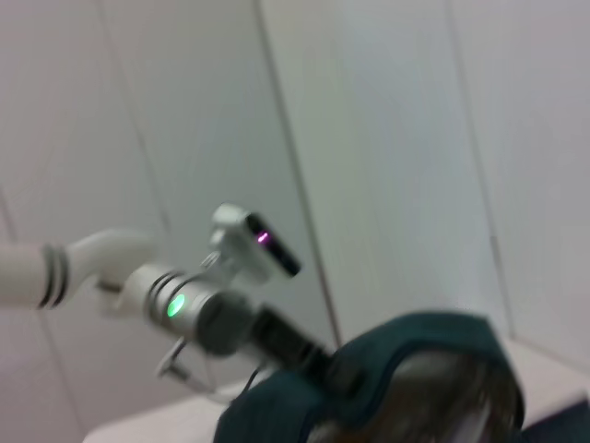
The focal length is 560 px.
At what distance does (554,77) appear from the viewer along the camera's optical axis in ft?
1.806

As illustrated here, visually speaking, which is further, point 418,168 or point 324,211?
point 324,211

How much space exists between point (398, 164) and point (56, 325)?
1.060 meters

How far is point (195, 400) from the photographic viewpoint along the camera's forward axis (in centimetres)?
78.2

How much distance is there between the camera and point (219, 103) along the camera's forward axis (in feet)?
4.727

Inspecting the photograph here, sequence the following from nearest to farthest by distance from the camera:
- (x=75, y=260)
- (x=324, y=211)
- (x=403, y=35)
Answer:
(x=75, y=260), (x=403, y=35), (x=324, y=211)

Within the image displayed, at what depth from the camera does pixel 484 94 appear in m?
0.655

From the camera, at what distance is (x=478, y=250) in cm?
76.2

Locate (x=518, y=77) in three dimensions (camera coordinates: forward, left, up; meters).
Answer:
(0.595, -0.229, 0.154)

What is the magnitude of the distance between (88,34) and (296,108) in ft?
1.824

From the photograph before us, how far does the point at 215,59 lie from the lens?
142.2cm

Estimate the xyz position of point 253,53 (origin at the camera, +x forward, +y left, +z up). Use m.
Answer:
(1.427, 0.120, 0.433)

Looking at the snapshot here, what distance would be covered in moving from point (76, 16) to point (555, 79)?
120.5 centimetres

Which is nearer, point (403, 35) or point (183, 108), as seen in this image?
point (403, 35)

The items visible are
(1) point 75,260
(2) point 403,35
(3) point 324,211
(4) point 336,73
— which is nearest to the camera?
(1) point 75,260

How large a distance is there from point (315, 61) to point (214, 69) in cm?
41.2

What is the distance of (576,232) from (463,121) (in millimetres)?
201

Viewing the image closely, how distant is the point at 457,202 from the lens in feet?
2.544

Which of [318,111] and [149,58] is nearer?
[318,111]

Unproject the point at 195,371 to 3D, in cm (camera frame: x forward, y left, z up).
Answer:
(152.3, 28.6, -40.2)

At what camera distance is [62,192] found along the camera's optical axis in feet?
4.723

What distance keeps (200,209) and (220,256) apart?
0.963m

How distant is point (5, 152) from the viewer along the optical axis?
1.410 meters
